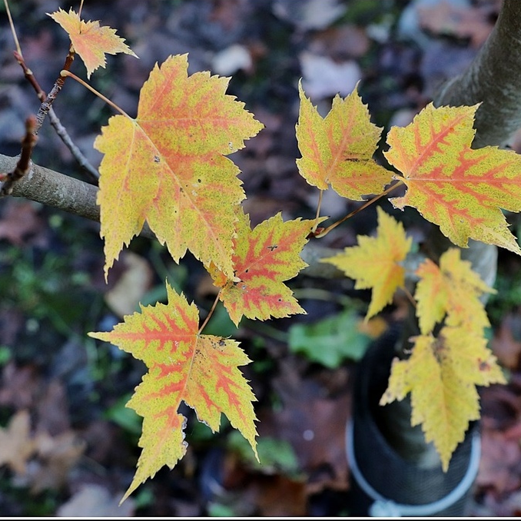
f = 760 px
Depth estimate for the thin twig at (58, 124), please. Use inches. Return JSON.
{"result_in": 14.2}
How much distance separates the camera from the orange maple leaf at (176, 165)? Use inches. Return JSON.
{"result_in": 13.4}
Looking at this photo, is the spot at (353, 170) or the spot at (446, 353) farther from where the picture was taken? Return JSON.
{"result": "spot at (446, 353)"}
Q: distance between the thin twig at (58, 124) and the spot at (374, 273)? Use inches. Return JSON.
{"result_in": 8.0}
